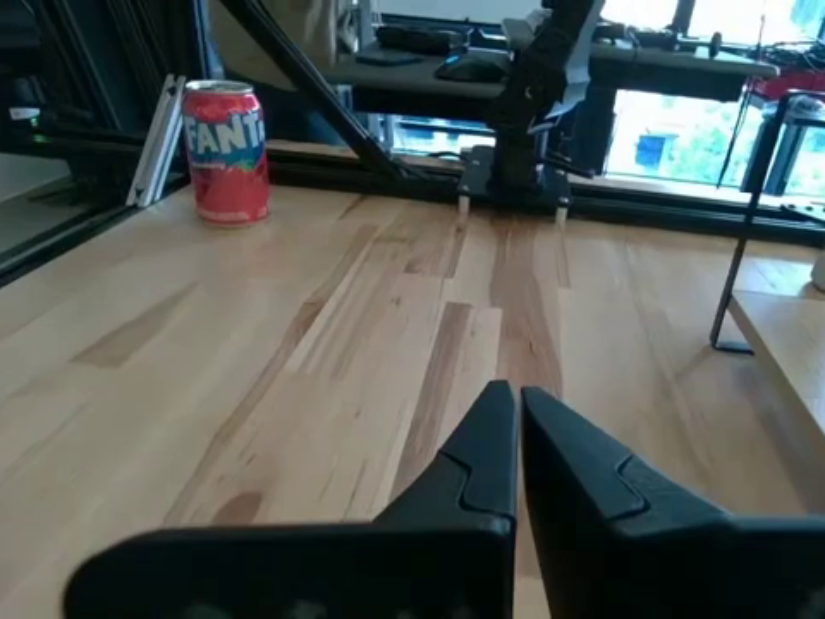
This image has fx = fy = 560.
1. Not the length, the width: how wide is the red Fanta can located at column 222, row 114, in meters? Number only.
0.064
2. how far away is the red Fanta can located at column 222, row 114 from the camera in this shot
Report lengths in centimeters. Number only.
46.6
